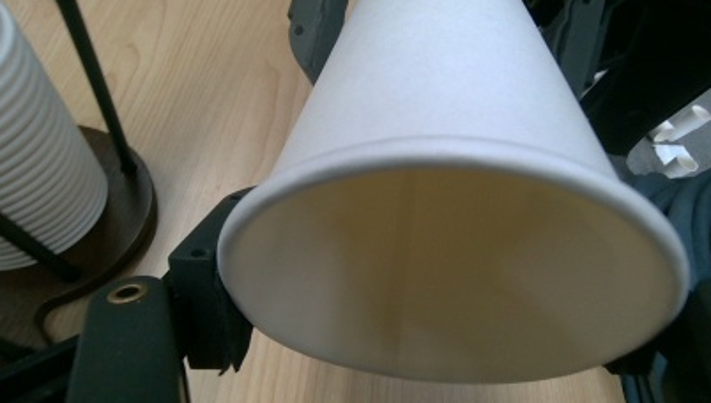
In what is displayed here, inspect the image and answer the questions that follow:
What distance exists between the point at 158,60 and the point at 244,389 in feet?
0.77

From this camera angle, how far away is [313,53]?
0.381ft

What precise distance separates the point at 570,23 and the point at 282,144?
0.20 metres

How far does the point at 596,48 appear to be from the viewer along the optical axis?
0.335ft

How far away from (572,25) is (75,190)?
203 millimetres

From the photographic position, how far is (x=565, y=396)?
21.0 cm

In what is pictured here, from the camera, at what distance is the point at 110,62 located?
0.27 m

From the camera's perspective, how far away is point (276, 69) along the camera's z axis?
0.30 m

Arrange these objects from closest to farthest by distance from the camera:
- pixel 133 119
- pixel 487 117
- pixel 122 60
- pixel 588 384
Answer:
pixel 487 117 < pixel 588 384 < pixel 133 119 < pixel 122 60

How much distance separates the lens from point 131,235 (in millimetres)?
198

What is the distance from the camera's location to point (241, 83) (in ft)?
0.94

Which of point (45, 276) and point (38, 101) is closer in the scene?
point (38, 101)

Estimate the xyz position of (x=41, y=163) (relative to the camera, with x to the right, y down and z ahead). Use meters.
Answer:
(-0.124, -0.015, 0.151)

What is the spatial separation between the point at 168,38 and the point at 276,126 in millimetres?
117

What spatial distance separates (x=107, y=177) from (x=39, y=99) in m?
0.07

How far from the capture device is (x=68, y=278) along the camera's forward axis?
176mm

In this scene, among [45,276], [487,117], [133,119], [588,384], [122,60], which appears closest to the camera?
[487,117]

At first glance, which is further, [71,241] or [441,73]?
[71,241]

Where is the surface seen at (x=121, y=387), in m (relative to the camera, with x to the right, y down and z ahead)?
(-0.029, 0.023, 0.047)

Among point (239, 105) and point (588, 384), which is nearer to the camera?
point (588, 384)

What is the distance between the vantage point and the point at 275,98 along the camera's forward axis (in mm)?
285

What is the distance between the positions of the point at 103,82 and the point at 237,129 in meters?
0.10

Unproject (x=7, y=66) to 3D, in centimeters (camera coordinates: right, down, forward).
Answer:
(-11.5, -4.5, 12.8)
